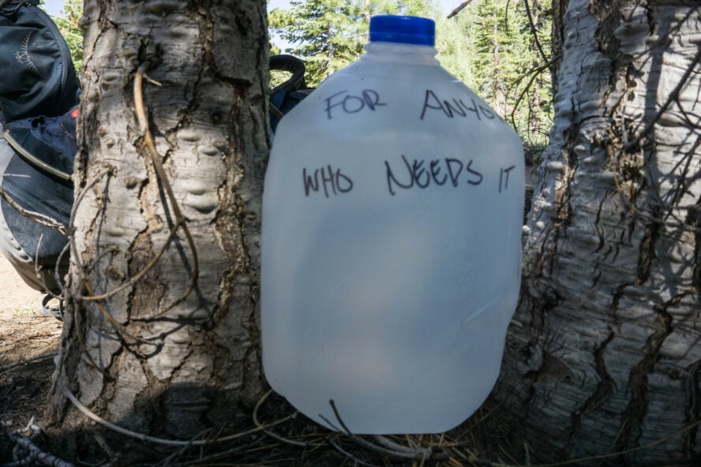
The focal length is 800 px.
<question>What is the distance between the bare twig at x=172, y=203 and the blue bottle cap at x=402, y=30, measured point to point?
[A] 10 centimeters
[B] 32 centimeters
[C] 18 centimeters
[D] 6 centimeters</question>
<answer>[C] 18 centimeters</answer>
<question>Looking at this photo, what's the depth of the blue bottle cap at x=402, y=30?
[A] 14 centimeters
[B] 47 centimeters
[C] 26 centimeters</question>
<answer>[B] 47 centimeters</answer>
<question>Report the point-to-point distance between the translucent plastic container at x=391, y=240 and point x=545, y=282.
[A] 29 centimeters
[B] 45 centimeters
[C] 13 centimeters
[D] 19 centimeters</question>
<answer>[D] 19 centimeters</answer>
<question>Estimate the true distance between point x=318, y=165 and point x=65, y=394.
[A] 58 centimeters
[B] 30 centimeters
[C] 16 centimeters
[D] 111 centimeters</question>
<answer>[B] 30 centimeters</answer>
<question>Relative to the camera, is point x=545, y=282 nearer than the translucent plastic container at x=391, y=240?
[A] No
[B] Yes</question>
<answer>[A] No</answer>
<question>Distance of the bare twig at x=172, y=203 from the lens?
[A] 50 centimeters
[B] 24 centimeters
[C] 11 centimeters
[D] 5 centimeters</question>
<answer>[A] 50 centimeters</answer>
